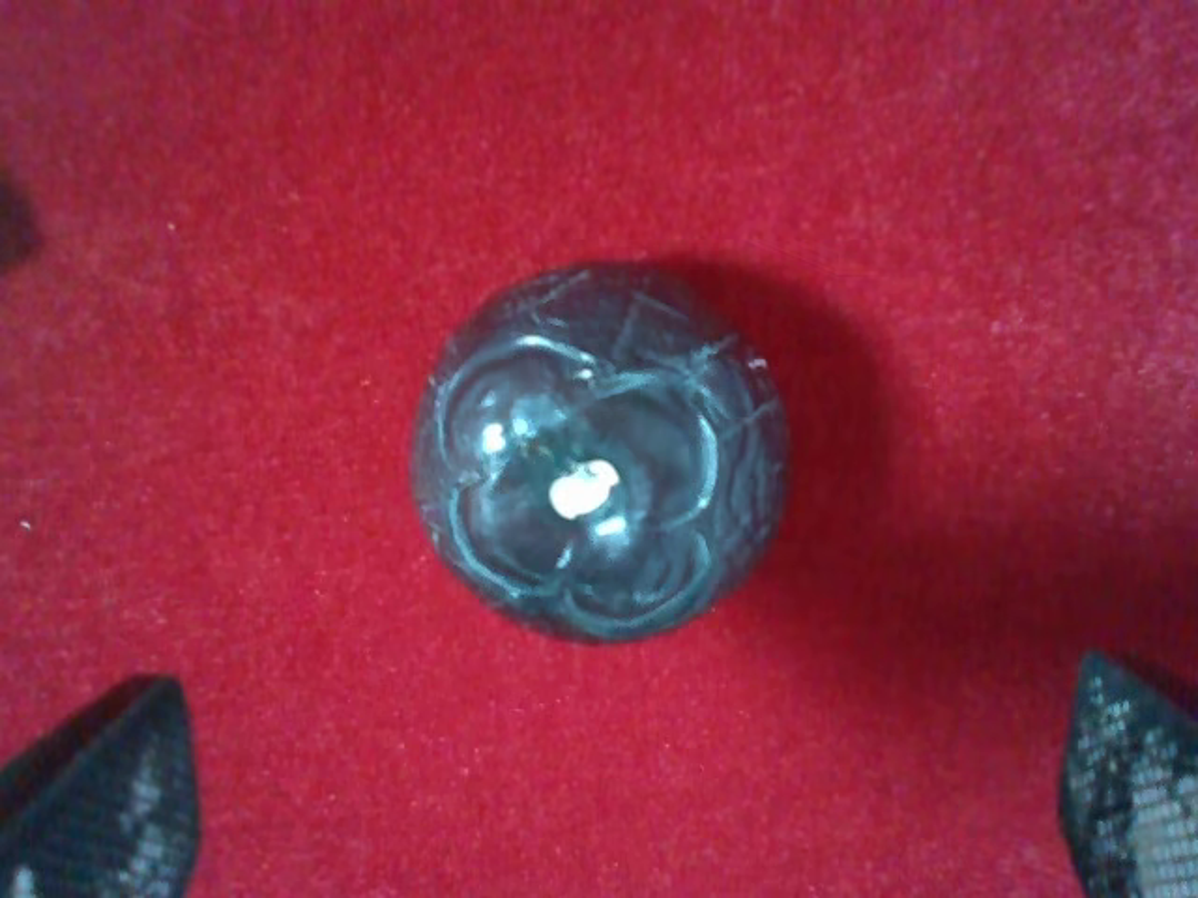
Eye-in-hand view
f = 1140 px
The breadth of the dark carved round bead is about 54 mm.
